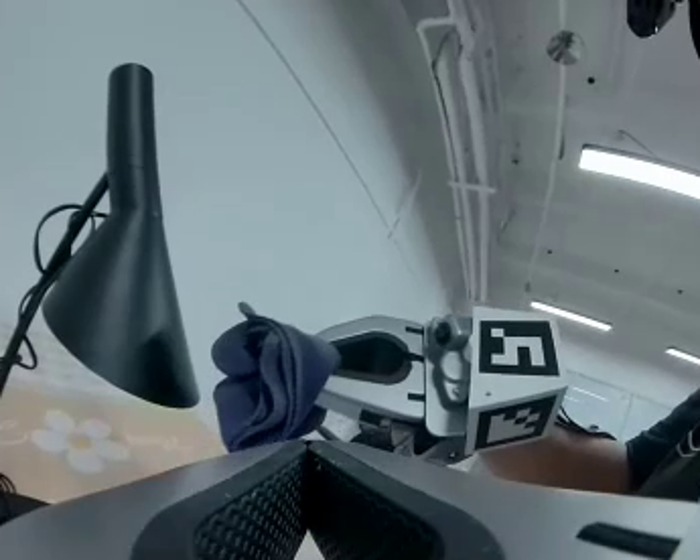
Q: how far is the spot at (63, 149) from the spot at (86, 421) in real life
Round it.
A: About 76 centimetres.
Q: If I'm looking through this camera, how far away is the spot at (86, 421)? Round it.
A: About 44 centimetres.
Q: please estimate depth for the spot at (141, 469)
Round it.
A: About 42 centimetres.
Q: Let me know the depth of the spot at (278, 159). Round it.
A: About 136 centimetres.
Q: The spot at (439, 147) is how far from the camera? Round it.
A: About 305 centimetres.
Q: please estimate depth for the spot at (362, 102)
Round it.
A: About 180 centimetres.
